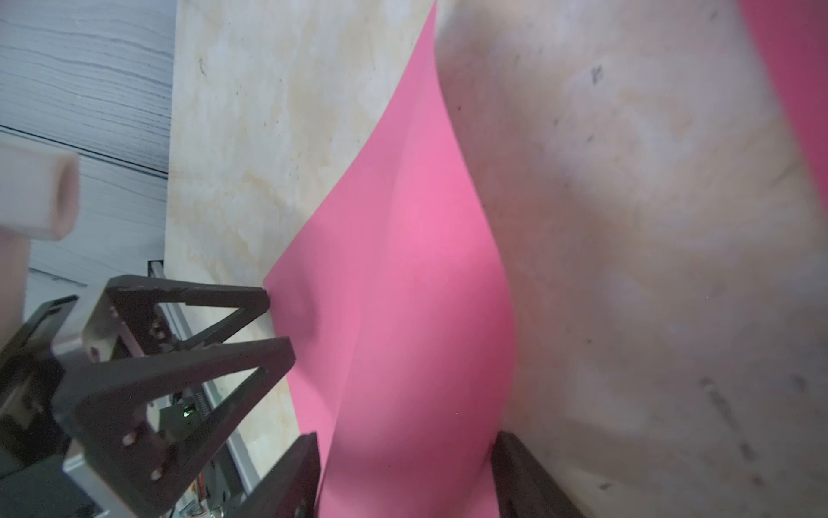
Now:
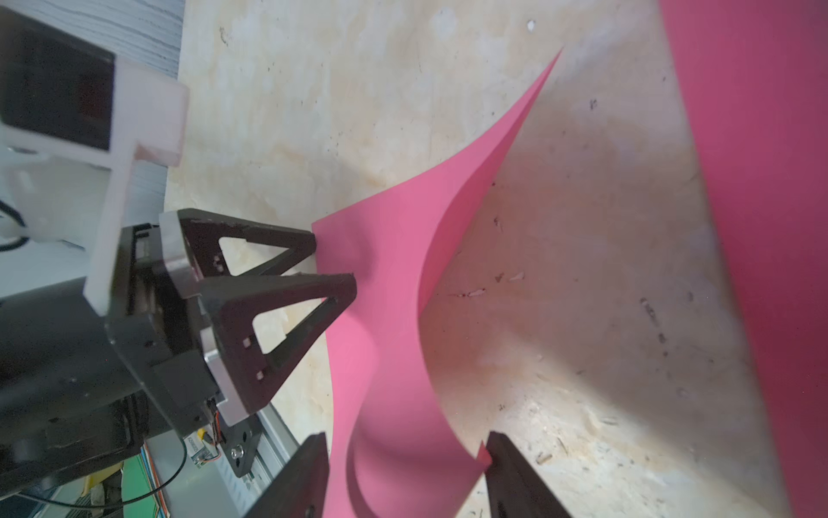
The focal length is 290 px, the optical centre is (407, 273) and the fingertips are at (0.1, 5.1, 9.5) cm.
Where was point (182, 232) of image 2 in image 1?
[101, 304]
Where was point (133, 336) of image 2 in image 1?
out of view
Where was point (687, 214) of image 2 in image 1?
[783, 237]
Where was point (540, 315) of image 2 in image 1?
[543, 393]
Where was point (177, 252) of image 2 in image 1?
[72, 331]
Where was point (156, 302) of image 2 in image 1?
[26, 396]
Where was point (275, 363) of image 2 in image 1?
[185, 453]
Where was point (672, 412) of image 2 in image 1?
out of view
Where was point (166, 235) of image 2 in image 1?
[76, 310]
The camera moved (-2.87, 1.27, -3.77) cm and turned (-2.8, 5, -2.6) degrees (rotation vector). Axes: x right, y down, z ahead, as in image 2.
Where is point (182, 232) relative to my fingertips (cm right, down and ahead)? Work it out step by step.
Same point in image 1: (101, 304)
Lens distortion: small
With the camera's turn undone = (101, 304) rotated by (2.8, -5, 2.6) degrees = (42, 276)
Disparity in x = 42 - 182 = -140 px
Pixels from centre = 42 - 407 = -365 px
Depth = (focal length × move right - pixels from centre × move ahead) / disparity = (290 × (-2.87) - (-365) × (-3.77)) / (-140) = (-832.3 - 1376.05) / (-140) = -2208.35 / (-140) = 15.8 cm
Right of the camera = (x - centre x) × depth / focal length = (182 - 407) × 15.8 / 290 = -12.3 cm
Down from the camera = (y - centre y) × depth / focal length = (232 - 273) × 15.8 / 290 = -2.2 cm
Offset = (right, down, depth) - fingertips = (-12.3, -2.2, 15.8) - (0.1, 5.1, 9.5) = (-12.4, -7.3, 6.3) cm
Is that point where the fingertips would close? no
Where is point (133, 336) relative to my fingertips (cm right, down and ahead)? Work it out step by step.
Same point in image 1: out of view, so can't triangulate
Estimated depth ≈ 11.1 cm
Right of the camera ≈ -10.5 cm
Down from the camera ≈ 2.2 cm
Offset = (right, down, depth) - fingertips = (-10.5, 2.2, 11.1) - (0.1, 5.1, 9.5) = (-10.6, -2.9, 1.6) cm
Is that point where the fingertips would close? no
